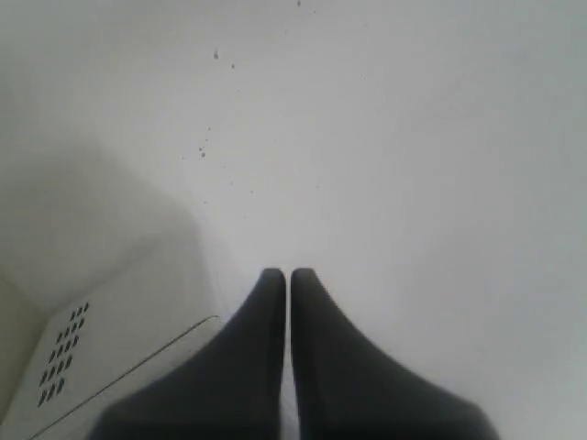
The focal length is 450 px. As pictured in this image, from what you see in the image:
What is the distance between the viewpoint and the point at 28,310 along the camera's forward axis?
65.1 cm

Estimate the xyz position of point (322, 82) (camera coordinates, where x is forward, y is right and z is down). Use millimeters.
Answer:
(595, 40, -154)

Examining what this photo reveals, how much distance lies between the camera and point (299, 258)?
0.660 meters

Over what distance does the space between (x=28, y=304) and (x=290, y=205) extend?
40.4 cm

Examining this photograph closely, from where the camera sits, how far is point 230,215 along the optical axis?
0.642m

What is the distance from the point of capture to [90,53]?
553 millimetres

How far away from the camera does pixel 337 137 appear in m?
0.617

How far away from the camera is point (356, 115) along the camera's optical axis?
24.02 inches

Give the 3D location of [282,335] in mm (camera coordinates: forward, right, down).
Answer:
(87, -2, 26)

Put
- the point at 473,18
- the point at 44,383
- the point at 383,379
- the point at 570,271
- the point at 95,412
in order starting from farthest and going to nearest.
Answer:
the point at 570,271 > the point at 473,18 > the point at 44,383 > the point at 95,412 > the point at 383,379

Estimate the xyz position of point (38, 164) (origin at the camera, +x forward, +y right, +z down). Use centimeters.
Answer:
(59.8, -33.3, -4.6)

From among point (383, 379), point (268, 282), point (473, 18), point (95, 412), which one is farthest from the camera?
point (473, 18)

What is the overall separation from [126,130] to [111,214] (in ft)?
0.409

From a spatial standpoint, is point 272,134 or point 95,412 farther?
point 272,134

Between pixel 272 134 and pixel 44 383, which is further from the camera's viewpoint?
pixel 272 134

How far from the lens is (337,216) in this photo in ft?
2.118

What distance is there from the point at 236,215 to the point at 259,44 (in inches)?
9.18

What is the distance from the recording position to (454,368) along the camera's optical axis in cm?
71.9

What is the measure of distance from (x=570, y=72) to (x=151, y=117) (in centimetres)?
56.4

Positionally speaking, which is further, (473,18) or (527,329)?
(527,329)

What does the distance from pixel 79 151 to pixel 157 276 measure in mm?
196

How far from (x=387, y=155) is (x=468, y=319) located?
0.291 m

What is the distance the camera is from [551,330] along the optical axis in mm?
714
